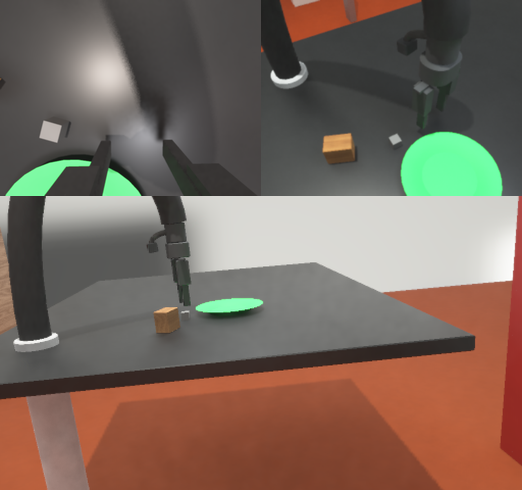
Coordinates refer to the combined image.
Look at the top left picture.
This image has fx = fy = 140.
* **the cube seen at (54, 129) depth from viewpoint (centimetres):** 15
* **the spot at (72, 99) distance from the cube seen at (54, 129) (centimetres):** 4
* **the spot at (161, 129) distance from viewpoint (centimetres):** 17
